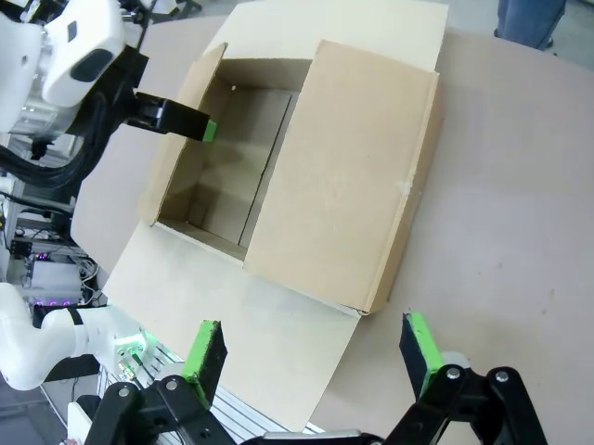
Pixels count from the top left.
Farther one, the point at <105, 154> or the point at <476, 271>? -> point at <105, 154>
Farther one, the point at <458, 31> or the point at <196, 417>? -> point at <458, 31>
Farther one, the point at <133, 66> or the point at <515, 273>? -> point at <515, 273>
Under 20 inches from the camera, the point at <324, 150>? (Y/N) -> Y
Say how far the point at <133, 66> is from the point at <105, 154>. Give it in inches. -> 22.0
